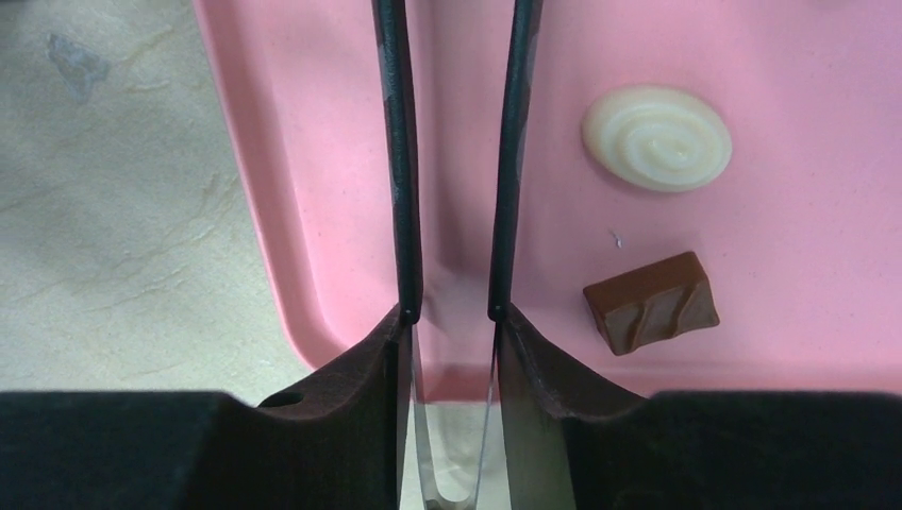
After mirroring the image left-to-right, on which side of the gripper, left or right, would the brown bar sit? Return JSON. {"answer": "left"}
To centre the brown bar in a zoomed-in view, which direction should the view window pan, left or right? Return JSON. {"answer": "right"}
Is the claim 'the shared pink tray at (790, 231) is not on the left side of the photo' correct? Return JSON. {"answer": "yes"}
